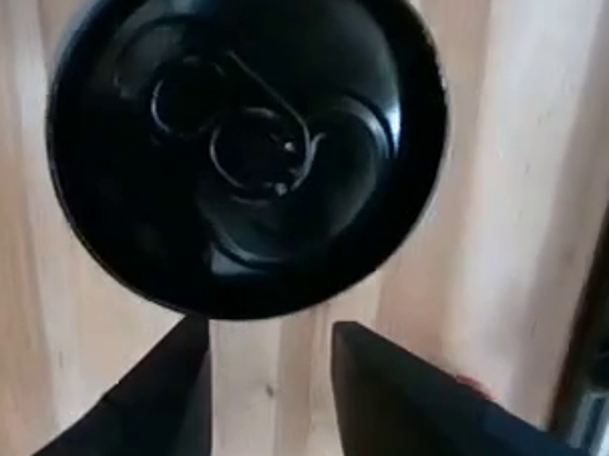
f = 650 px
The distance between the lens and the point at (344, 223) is 0.104 metres.
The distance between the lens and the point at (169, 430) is 0.066 metres.
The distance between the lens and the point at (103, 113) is 0.091 metres.
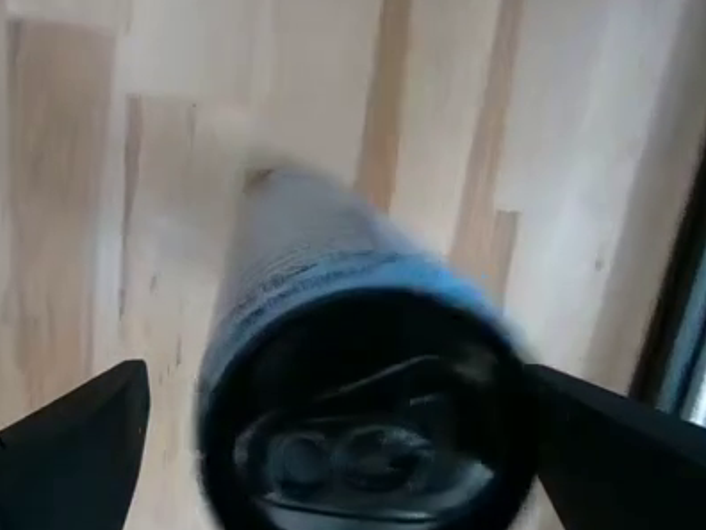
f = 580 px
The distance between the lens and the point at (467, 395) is 0.093 metres.
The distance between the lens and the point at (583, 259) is 0.259 metres.
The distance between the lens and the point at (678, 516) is 0.073 metres.
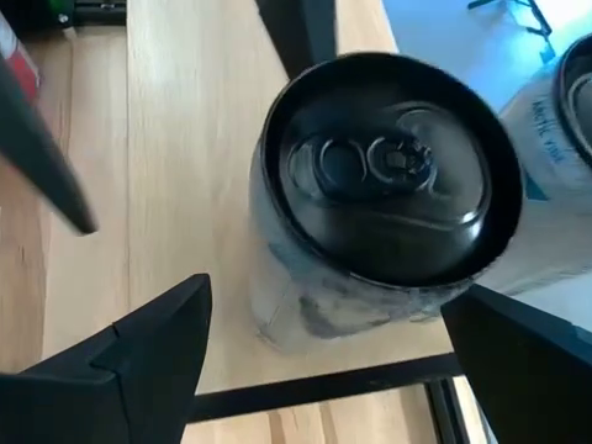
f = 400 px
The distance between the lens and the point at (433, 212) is 0.081 metres.
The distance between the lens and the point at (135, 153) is 0.243 metres.
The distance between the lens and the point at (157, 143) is 0.247 metres.
